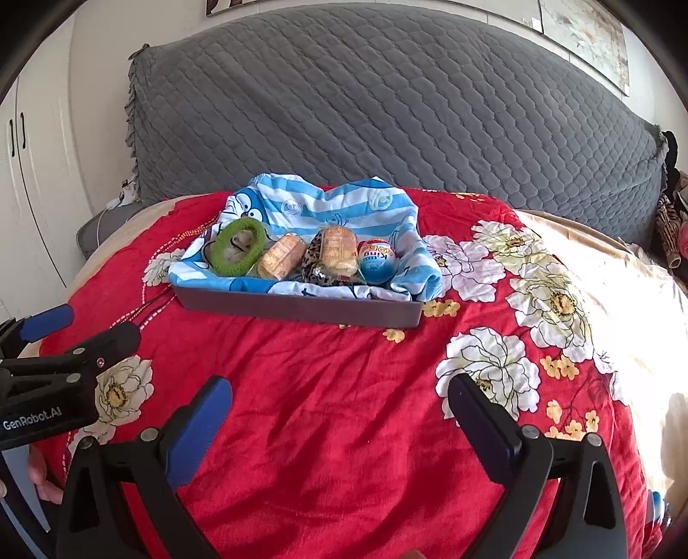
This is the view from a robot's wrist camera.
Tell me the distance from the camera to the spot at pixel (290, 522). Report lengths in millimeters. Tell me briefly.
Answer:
The spot at pixel (290, 522) sits about 130 mm away.
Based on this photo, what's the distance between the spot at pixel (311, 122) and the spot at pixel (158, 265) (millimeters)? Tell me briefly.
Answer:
Roughly 483 mm.
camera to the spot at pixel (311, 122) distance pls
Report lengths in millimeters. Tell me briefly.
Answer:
It's about 546 mm away.
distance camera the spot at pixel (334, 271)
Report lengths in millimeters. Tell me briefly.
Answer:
Estimated at 273 mm.
